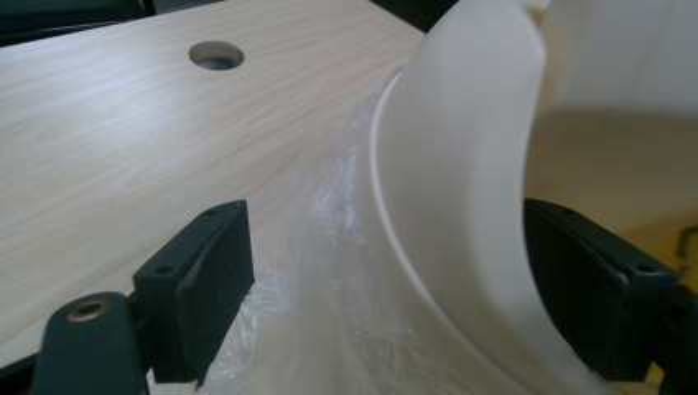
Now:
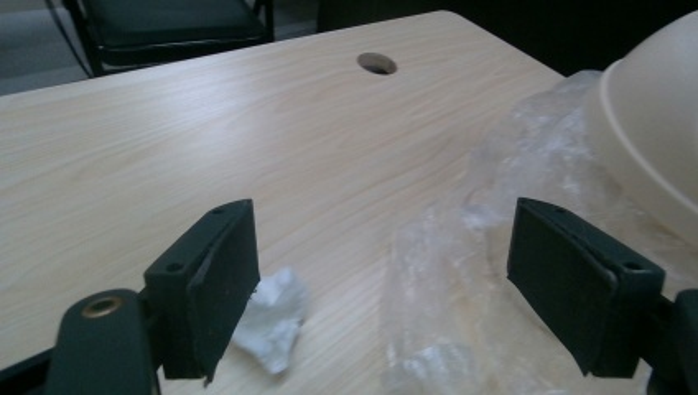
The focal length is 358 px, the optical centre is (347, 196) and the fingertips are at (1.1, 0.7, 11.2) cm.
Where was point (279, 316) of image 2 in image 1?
out of view
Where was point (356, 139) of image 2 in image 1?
[159, 168]
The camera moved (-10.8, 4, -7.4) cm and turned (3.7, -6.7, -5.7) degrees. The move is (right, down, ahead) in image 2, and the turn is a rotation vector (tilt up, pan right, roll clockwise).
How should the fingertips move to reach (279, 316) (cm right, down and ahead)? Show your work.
In image 1: out of view, so can't triangulate
Depth ≈ 19.0 cm
Right of the camera = (x − centre x) × depth / focal length = (279 − 347) × 19.0 / 358 = -3.6 cm
Down from the camera = (y − centre y) × depth / focal length = (316 − 196) × 19.0 / 358 = 6.4 cm
Offset = (right, down, depth) − fingertips = (-3.6, 6.4, 19.0) − (1.1, 0.7, 11.2) = (-4.7, 5.7, 7.8) cm
Between the fingers? no
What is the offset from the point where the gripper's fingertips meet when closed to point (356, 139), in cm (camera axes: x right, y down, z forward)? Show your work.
In image 1: (159, 168)
Lens distortion: small
Without the rotation = (159, 168) rotated by (-3.7, 6.7, 5.7) degrees = (212, 177)
Parallax in x = 212 − 356 = -144 px
Pixels from centre = 212 − 347 = -135 px
Depth = (focal length × move right − pixels from centre × move ahead) / parallax = (358 × (-10.8) − (-135) × (-7.4)) / (-144) = (-3866.4 − 999) / (-144) = -4865.4 / (-144) = 33.8 cm
Right of the camera = (x − centre x) × depth / focal length = (356 − 347) × 33.8 / 358 = 0.8 cm
Down from the camera = (y − centre y) × depth / focal length = (139 − 196) × 33.8 / 358 = -5.4 cm
Offset = (right, down, depth) − fingertips = (0.8, -5.4, 33.8) − (1.1, 0.7, 11.2) = (-0.3, -6.1, 22.6) cm
Between the fingers? no
